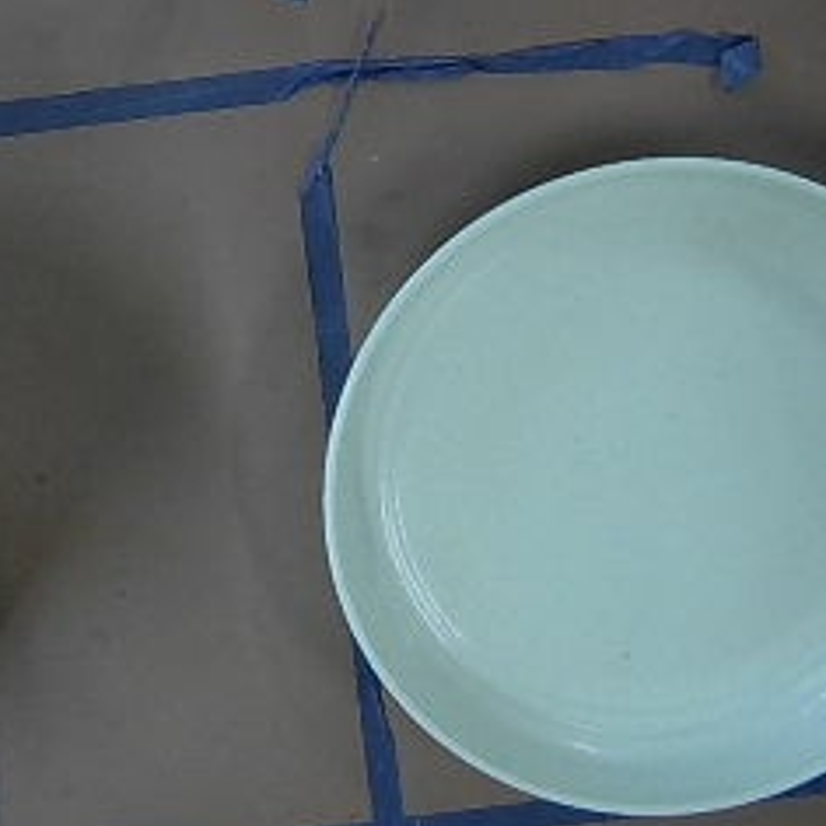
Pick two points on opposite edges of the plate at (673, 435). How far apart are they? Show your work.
Physical size ≈ 19.6 cm
Opposite edges: (668, 159), (668, 813)
Size in the image = 813 - 159 = 654 px
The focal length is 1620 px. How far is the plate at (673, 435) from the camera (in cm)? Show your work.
Distance from the camera = focal length * physical size / size in the image = 1620 * 19.6 / 654 = 48.6 cm
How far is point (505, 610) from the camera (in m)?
0.481
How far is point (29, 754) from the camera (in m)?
0.496
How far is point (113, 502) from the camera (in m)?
0.483
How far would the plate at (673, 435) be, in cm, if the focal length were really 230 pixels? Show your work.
Distance from the camera = focal length * physical size / size in the image = 230 * 19.6 / 654 = 6.9 cm
